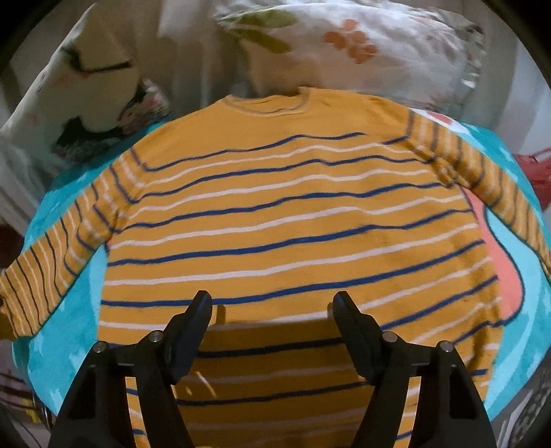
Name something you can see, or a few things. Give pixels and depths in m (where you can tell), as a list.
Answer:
- blanket (69, 331)
- sweater (282, 214): 0.180 m

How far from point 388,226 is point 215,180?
17.0 cm

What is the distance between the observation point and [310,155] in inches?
8.08

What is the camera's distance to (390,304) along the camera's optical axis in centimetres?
13.3

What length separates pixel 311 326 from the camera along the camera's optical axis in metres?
0.134

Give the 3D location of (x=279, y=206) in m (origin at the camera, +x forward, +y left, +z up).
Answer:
(0.184, -0.006, 0.025)

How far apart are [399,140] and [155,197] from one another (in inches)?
11.87

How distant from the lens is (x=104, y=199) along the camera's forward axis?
0.637 ft

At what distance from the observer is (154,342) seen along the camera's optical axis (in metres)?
0.064

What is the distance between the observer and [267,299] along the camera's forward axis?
0.481ft

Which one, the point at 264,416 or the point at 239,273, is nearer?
the point at 264,416

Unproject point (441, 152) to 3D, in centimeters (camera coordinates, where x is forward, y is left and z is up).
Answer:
(19.1, -21.6, 10.6)

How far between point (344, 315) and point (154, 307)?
0.470 ft

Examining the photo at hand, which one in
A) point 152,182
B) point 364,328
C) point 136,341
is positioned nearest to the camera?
point 364,328

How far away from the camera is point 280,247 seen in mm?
166

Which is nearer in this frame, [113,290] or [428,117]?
[113,290]

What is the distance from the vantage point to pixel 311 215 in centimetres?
17.6

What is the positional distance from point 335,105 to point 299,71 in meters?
0.078
